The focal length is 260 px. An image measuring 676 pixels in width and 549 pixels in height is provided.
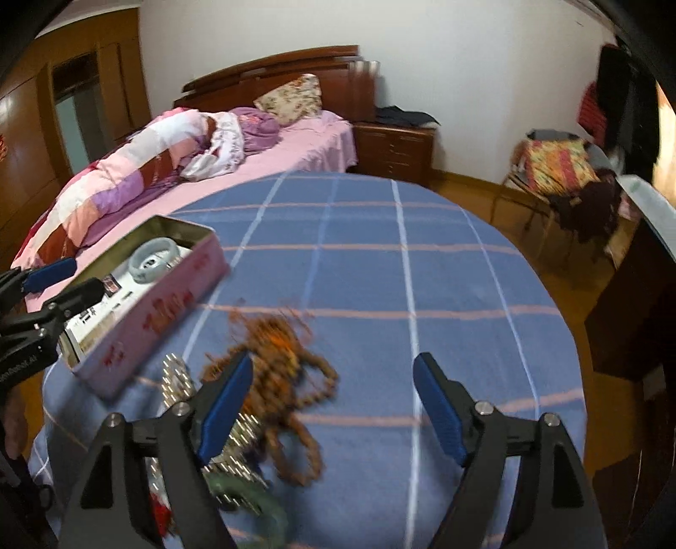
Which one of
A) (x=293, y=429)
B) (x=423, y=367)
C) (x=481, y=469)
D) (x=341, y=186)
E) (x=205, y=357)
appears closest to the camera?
(x=481, y=469)

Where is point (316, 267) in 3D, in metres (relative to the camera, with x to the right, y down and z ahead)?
(-0.013, -0.021, 0.254)

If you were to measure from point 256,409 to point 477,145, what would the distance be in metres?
2.140

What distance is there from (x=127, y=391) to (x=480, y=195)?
2125mm

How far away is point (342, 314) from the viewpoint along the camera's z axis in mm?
211

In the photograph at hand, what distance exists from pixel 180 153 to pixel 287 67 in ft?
4.096

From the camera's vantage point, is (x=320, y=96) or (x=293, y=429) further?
(x=320, y=96)

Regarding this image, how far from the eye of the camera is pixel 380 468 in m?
0.124

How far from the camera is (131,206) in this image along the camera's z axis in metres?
0.760

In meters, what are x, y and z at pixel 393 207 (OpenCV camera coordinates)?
(0.083, -0.105, 0.318)

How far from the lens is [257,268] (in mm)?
259

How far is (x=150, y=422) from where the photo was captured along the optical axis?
6.4 centimetres

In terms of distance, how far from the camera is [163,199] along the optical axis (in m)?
0.809

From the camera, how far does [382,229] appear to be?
0.944 feet

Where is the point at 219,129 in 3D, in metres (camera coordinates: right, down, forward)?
(-0.508, -0.739, 0.958)

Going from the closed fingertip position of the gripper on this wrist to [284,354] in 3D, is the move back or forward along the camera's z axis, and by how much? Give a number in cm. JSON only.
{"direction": "forward", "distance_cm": 3.9}

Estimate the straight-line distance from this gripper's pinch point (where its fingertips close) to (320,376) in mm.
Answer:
51

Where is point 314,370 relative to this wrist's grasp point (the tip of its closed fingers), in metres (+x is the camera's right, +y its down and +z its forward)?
(-0.012, 0.022, 0.048)

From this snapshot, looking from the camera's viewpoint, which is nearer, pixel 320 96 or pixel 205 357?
pixel 205 357

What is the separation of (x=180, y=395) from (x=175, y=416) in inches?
4.30

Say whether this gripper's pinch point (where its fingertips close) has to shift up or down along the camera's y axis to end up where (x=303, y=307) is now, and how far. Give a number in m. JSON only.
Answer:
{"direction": "up", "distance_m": 0.020}

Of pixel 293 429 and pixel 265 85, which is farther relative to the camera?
pixel 265 85

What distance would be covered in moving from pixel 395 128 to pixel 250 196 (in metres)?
1.440

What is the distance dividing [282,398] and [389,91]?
6.767 feet

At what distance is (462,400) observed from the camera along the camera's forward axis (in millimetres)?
74

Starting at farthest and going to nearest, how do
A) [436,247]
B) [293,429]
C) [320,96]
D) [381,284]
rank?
[320,96] → [436,247] → [381,284] → [293,429]

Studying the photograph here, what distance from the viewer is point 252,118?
1064 mm
